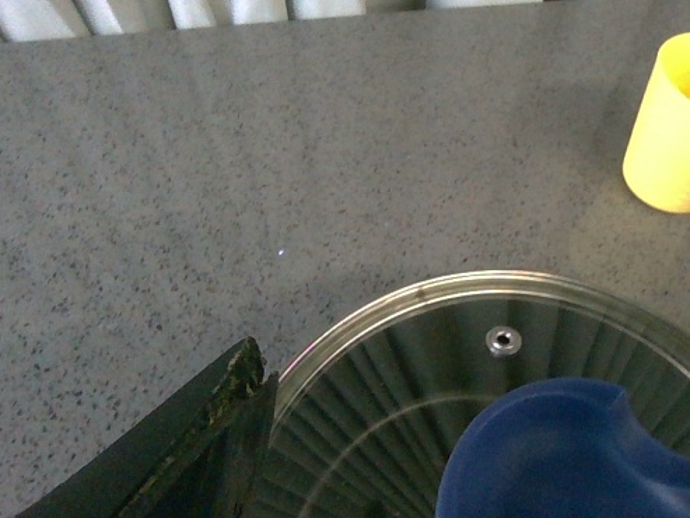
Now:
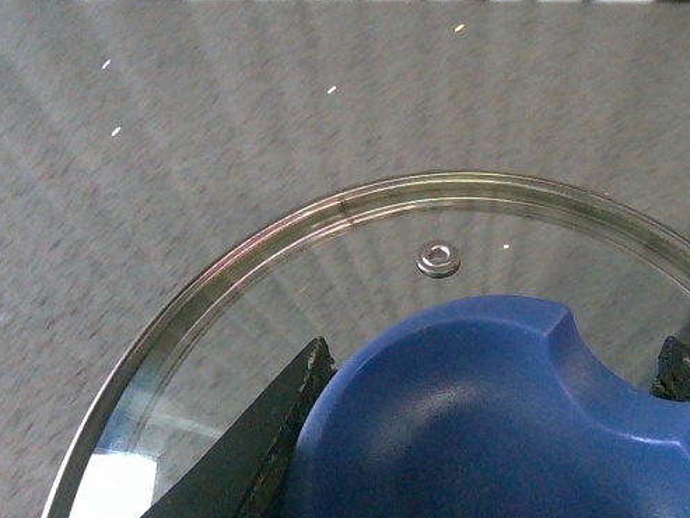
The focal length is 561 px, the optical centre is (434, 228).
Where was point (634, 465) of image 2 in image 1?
moved
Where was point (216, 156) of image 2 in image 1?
out of view
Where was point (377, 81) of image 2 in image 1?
[6, 145]
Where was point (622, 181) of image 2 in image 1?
[304, 230]
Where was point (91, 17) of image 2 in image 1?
out of view
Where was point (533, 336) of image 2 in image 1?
moved
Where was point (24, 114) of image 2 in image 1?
out of view
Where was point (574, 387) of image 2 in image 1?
moved
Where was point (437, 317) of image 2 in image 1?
moved
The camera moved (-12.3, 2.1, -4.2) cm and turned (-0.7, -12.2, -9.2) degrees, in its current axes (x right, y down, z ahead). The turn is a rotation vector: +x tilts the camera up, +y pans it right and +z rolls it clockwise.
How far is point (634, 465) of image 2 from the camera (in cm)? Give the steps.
In image 1: it moved, so can't triangulate
Depth by eye ≈ 7.8 cm
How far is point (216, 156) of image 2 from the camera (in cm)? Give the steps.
In image 1: out of view, so can't triangulate
Depth by eye ≈ 36.0 cm
